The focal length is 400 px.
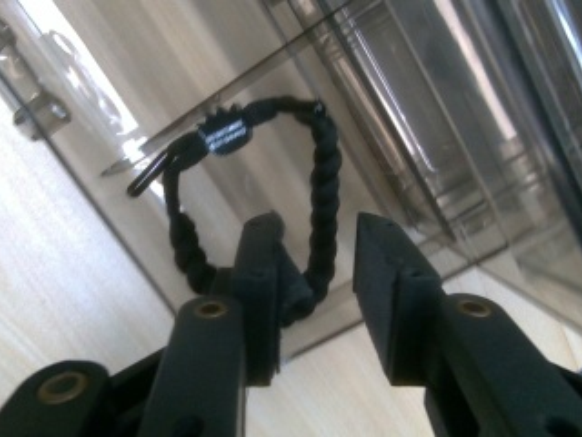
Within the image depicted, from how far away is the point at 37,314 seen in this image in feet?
0.559

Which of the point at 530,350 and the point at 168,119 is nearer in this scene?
the point at 530,350

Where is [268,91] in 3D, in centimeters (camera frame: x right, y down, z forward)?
(-0.9, -4.9, 15.4)

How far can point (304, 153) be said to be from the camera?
16.0 centimetres

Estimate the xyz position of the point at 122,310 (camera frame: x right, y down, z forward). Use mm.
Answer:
(-74, 40, 172)

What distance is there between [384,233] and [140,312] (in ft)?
0.412

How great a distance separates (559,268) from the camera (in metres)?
0.077

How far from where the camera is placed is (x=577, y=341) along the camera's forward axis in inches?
7.17

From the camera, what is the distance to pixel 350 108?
0.157 meters

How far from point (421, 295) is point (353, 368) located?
121 mm

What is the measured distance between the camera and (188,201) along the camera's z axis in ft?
0.535

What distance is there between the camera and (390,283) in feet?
0.249

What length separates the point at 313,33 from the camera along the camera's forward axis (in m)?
0.150

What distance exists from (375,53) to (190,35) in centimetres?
7.1

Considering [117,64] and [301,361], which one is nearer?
[117,64]

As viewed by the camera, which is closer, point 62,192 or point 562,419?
point 562,419

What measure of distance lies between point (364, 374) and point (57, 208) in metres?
0.152
